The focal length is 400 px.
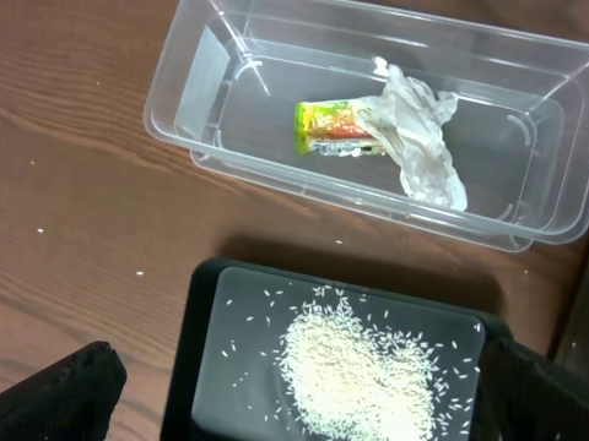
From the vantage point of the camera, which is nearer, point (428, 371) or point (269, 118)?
point (428, 371)

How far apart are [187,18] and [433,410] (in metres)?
0.39

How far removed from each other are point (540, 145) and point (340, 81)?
0.19 metres

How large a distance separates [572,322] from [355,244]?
192 mm

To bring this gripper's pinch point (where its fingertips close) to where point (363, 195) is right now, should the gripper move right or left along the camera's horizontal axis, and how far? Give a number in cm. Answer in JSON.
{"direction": "right", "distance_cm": 6.3}

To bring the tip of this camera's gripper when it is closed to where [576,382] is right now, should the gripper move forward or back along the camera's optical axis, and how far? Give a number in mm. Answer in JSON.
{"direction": "back", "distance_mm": 28}

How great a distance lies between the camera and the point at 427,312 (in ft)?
1.15

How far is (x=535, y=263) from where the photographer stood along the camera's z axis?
0.34 m

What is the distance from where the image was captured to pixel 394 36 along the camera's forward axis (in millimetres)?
321

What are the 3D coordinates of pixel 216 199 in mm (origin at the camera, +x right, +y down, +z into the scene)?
(-79, -22, 405)

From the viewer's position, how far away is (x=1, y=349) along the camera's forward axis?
1.431 feet

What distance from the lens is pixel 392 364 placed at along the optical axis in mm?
351

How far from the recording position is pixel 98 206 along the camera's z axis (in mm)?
430

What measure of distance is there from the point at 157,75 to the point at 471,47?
0.794 feet

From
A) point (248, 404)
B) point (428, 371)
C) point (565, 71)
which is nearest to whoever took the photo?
point (565, 71)

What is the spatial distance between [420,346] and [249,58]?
32.3 centimetres

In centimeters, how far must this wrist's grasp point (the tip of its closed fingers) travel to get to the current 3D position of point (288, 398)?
30.0

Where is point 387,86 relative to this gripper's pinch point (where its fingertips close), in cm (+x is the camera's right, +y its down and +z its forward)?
(7.5, -14.2, 22.5)

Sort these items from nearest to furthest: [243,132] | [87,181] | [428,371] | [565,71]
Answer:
[565,71] < [428,371] < [243,132] < [87,181]

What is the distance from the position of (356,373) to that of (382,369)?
0.91 inches

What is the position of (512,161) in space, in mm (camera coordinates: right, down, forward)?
(194, -53, 353)

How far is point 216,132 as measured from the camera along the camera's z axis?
40.5 centimetres

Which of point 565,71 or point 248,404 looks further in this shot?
point 248,404

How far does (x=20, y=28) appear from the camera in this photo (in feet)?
1.57

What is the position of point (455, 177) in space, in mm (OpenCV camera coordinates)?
(136, -37, 336)

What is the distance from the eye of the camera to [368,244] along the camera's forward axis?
37.1 cm

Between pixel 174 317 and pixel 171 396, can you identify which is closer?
pixel 171 396
